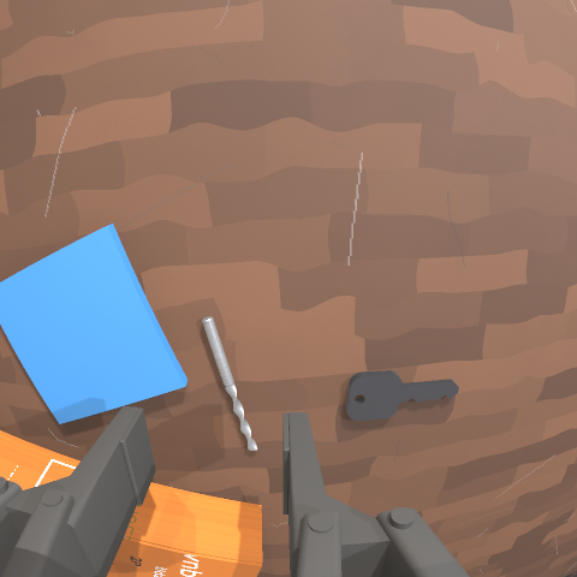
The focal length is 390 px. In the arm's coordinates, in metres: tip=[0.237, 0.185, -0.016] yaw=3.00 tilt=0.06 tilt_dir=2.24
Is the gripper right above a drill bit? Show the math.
Drill bit: pixel (227, 378)
Going straight down, the gripper lands at: (222, 394)
Offset right in the picture ≈ 0.003 m
Offset up in the picture ≈ 0.009 m
Picture right, in the arm's axes = (cos(yaw), sin(yaw)) = (cos(3.00), sin(3.00)) = (-0.990, 0.141)
Picture up, in the arm's axes = (-sin(yaw), cos(yaw)) = (-0.141, -0.990)
Move = offset right × picture right + offset up × picture up = 0.003 × (-0.990, 0.141) + 0.009 × (-0.141, -0.990) = (-0.004, -0.008) m
Goal = tip + move = (0.237, 0.185) + (-0.004, -0.008) = (0.233, 0.177) m
Distance to move = √((-0.004)² + (-0.008)²) = 0.009 m
Lined up (within 0.02 m)? 0.009 < 0.02, so yes
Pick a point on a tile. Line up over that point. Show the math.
Tile: pixel (85, 329)
Going straight down, the gripper lands at: (222, 394)
Offset right in the picture ≈ -0.044 m
Offset up in the picture ≈ 0.027 m
Picture right, in the arm's axes = (cos(yaw), sin(yaw)) = (cos(3.00), sin(3.00)) = (-0.990, 0.141)
Picture up, in the arm's axes = (-sin(yaw), cos(yaw)) = (-0.141, -0.990)
Move = offset right × picture right + offset up × picture up = -0.044 × (-0.990, 0.141) + 0.027 × (-0.141, -0.990) = (0.040, -0.033) m
Goal = tip + move = (0.237, 0.185) + (0.040, -0.033) = (0.277, 0.152) m
Distance to move = √(0.040² + (-0.033)²) = 0.052 m
Lined up already (within 0.02 m)? 0.052 ≥ 0.02, so no
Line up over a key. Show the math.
Key: pixel (390, 393)
Going straight down, the gripper lands at: (222, 394)
Offset right in the picture ≈ 0.059 m
Offset up in the picture ≈ 0.000 m
Picture right, in the arm's axes = (cos(yaw), sin(yaw)) = (cos(3.00), sin(3.00)) = (-0.990, 0.141)
Picture up, in the arm's axes = (-sin(yaw), cos(yaw)) = (-0.141, -0.990)
Move = offset right × picture right + offset up × picture up = 0.059 × (-0.990, 0.141) + 0.000 × (-0.141, -0.990) = (-0.058, 0.008) m
Goal = tip + move = (0.237, 0.185) + (-0.058, 0.008) = (0.179, 0.193) m
Distance to move = √((-0.058)² + 0.008²) = 0.059 m
Lined up already (within 0.02 m)? 0.059 ≥ 0.02, so no
